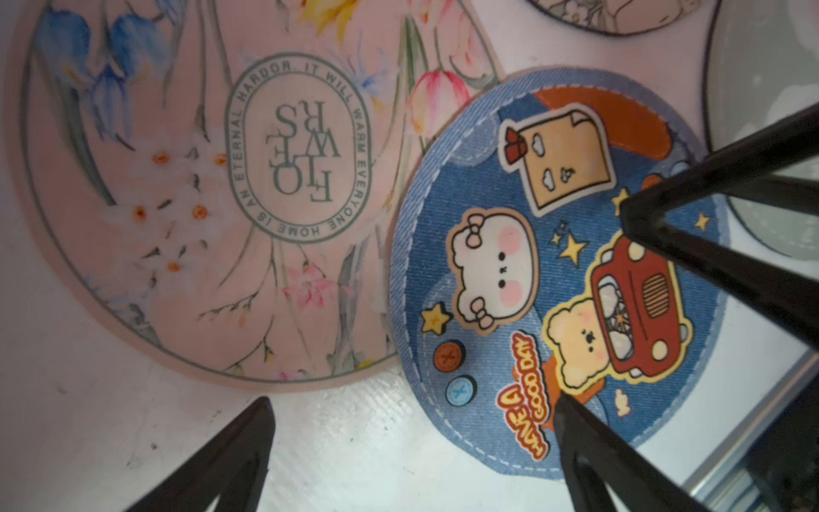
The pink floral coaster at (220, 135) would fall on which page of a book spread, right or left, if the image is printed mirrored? right
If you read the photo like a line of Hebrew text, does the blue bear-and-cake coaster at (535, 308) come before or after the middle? before
